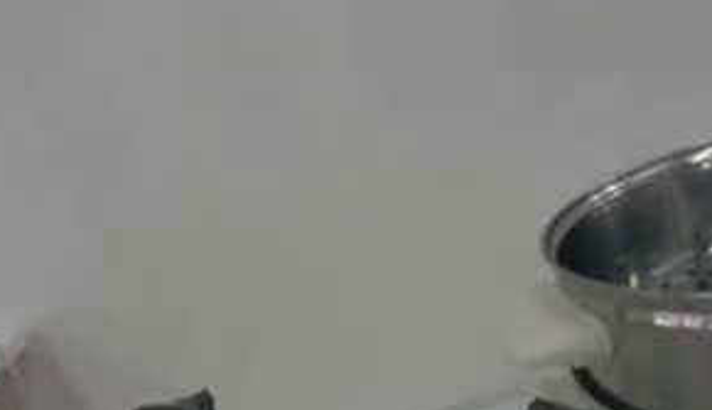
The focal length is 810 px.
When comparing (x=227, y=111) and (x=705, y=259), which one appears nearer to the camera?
(x=705, y=259)

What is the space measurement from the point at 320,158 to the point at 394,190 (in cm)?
7.2

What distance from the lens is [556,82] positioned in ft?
2.295

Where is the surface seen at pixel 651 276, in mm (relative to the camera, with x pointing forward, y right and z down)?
(539, 197, 47)

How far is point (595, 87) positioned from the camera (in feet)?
2.292

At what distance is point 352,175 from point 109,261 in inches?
9.60

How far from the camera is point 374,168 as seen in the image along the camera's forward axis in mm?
724

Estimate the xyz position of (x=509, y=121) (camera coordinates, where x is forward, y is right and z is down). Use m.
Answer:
(0.709, 0.134, -0.073)

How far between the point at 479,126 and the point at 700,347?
0.390m

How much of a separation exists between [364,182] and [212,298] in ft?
0.595

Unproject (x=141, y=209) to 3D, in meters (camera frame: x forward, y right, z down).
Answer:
(0.744, -0.199, 0.004)

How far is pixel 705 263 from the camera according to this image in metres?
0.537

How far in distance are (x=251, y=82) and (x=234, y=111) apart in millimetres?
31

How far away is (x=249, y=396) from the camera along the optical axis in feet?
2.550

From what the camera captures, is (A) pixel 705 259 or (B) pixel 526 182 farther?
(B) pixel 526 182

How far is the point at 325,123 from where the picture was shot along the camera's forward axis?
2.357 feet

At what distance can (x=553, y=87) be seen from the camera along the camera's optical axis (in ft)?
2.299

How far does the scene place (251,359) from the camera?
769 mm

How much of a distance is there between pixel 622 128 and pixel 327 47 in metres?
0.265

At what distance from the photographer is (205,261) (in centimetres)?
75.1
